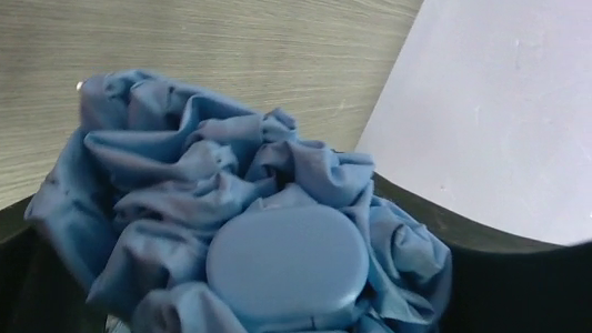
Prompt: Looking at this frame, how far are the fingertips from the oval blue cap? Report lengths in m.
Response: about 0.081m

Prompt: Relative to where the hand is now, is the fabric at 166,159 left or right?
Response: left

